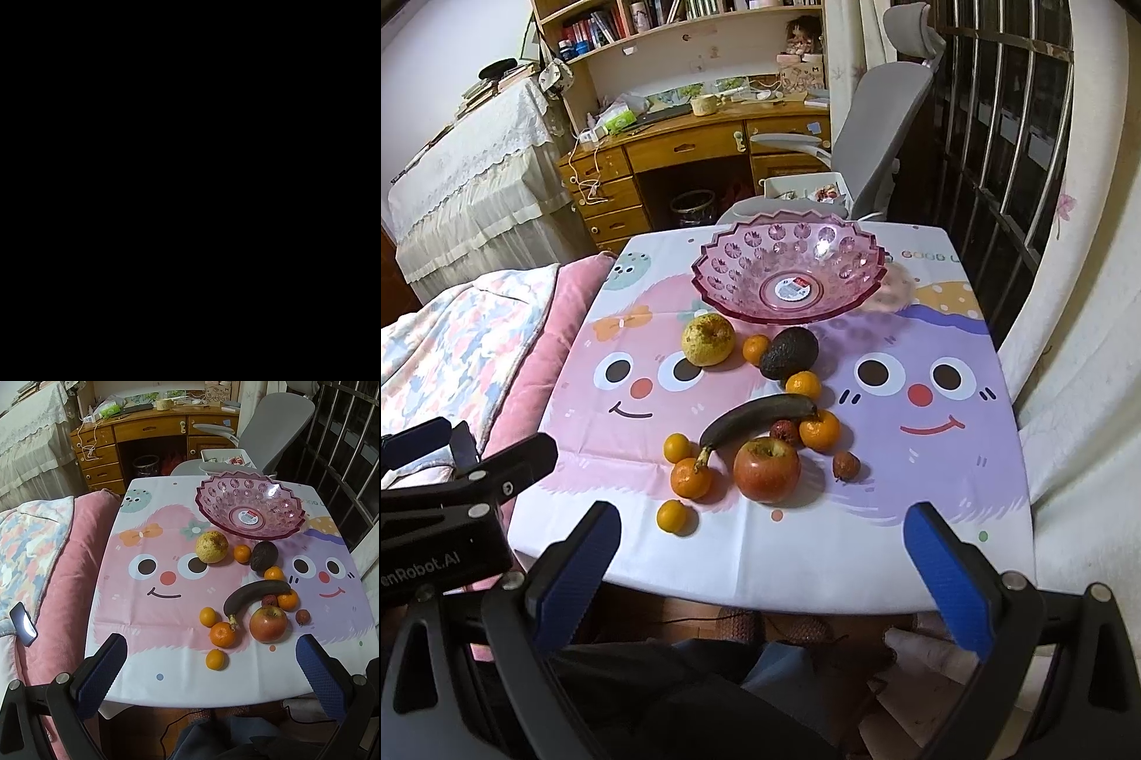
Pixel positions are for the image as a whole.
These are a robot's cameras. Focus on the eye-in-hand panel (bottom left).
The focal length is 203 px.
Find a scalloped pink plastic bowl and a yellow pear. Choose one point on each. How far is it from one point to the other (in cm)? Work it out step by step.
Scalloped pink plastic bowl: at (250, 513), depth ≈ 52.7 cm
Yellow pear: at (211, 547), depth ≈ 39.7 cm
Gap across the image ≈ 16.0 cm
Depth gap = 52.7 − 39.7 = 13.0 cm
Total distance = √(gap across the image² + depth gap²) = √(16.0² + 13.0²) = 20.6 cm
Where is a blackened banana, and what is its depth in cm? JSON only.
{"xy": [255, 594], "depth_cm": 37.9}
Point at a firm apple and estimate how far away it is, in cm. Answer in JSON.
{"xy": [268, 624], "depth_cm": 32.2}
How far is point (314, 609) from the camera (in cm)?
39.5
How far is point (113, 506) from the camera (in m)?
0.80
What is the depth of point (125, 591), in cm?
40.1
